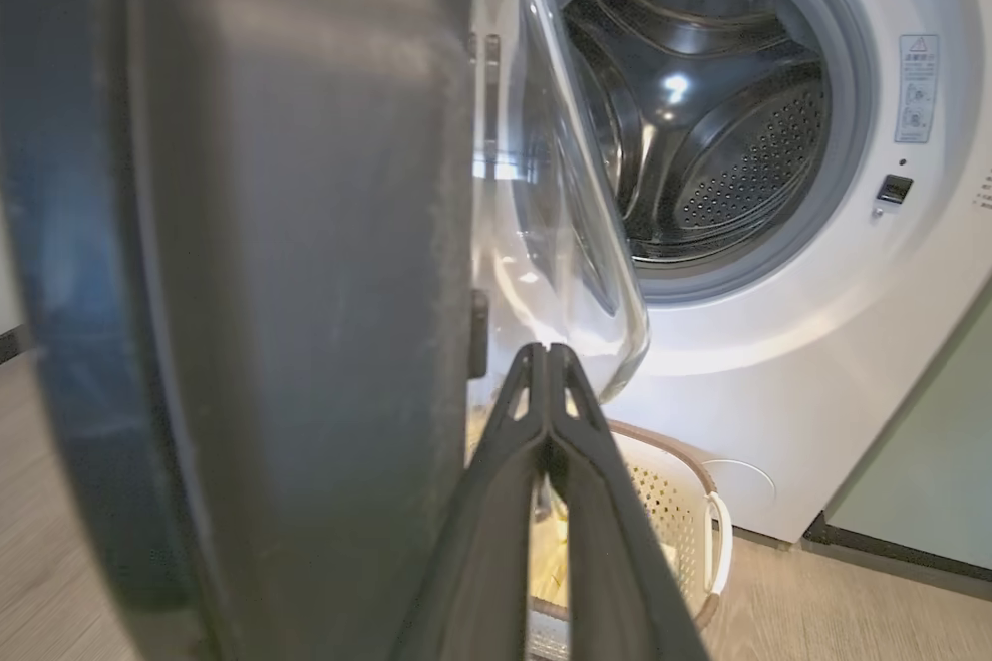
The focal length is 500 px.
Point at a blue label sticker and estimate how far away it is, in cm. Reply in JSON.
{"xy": [918, 45], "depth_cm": 34.9}
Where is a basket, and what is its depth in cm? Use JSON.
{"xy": [682, 502], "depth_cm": 56.4}
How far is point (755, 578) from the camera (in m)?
0.61
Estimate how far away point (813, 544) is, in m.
0.66
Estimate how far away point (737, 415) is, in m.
0.55
